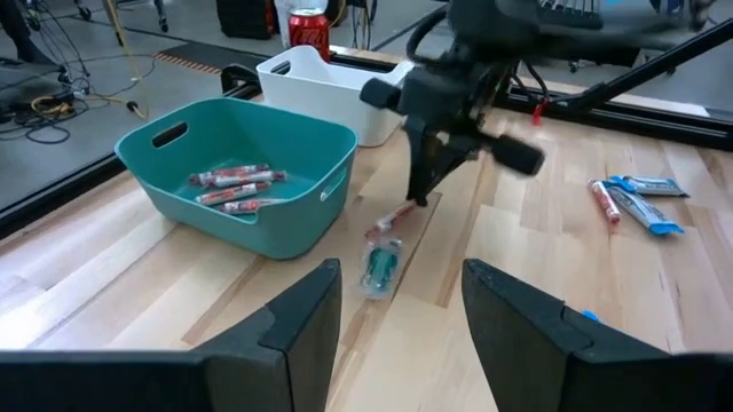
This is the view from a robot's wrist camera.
Q: Left or right: where is the white tray @ [316, 90] relative to the jaws?
A: The white tray @ [316, 90]? left.
Q: Does the robot need to move its hand up or down, as its camera sees things, to point at the white tray @ [316, 90]?
A: The gripper should go up.
Q: What forward distance along the gripper's pointing direction separates the fingertips from the white tray @ [316, 90]?
A: 0.398 metres or so.
